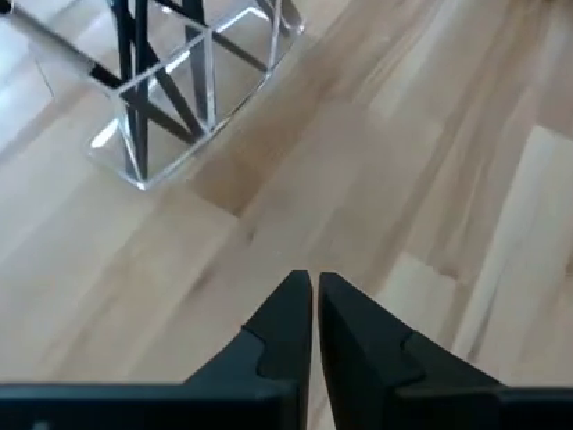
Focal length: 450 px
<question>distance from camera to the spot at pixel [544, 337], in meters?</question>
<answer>0.237 m</answer>
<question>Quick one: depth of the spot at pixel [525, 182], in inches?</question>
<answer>11.3 in</answer>
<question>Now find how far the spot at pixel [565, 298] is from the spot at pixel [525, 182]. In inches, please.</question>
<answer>3.1 in</answer>
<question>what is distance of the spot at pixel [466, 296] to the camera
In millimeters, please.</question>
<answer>245 mm</answer>
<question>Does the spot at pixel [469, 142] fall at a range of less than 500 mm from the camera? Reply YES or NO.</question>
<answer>YES</answer>
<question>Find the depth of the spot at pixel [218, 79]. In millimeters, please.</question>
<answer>308 mm</answer>
